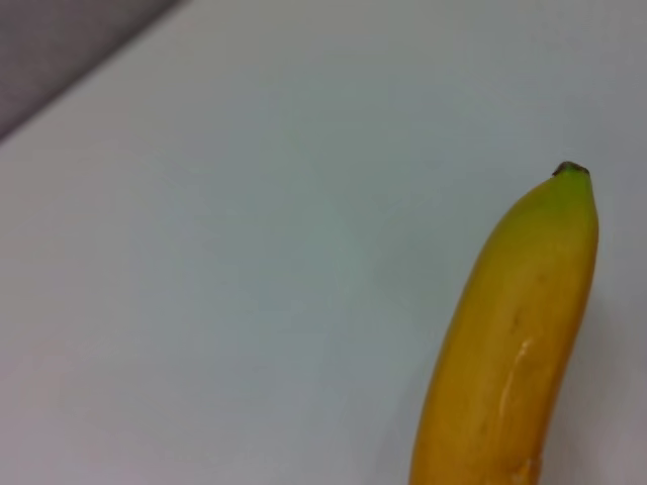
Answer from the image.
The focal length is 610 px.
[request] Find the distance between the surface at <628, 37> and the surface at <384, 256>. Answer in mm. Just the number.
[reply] 172
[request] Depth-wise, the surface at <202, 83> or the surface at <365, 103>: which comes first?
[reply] surface at <365, 103>
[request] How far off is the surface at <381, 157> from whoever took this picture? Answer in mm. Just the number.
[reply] 360
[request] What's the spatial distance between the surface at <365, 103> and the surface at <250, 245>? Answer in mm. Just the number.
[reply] 114
